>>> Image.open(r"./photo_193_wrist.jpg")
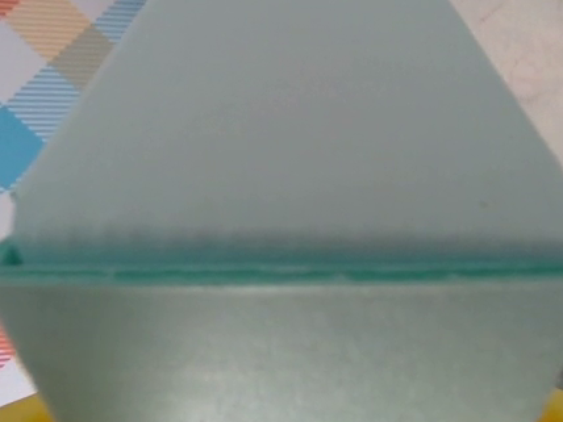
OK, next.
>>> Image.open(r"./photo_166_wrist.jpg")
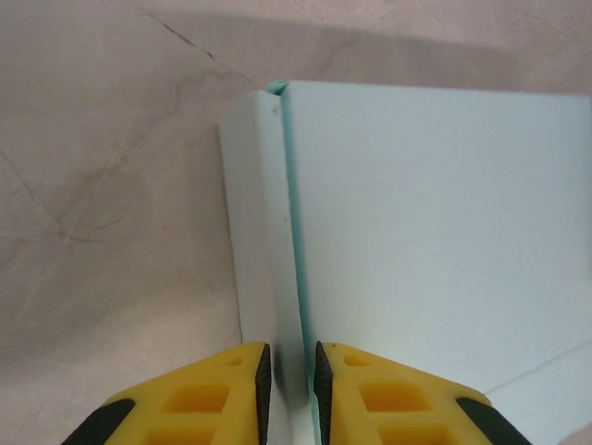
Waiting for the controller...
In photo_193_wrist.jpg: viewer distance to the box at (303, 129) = 5.2cm
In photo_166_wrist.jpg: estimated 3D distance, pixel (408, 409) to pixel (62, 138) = 10.8cm
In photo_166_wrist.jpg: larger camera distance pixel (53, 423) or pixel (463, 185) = Pixel (463, 185)
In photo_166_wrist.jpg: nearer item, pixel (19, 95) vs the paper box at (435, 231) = Pixel (19, 95)
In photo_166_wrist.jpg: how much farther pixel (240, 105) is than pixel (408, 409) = 3.3cm
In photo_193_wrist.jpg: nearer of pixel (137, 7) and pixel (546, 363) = Pixel (546, 363)
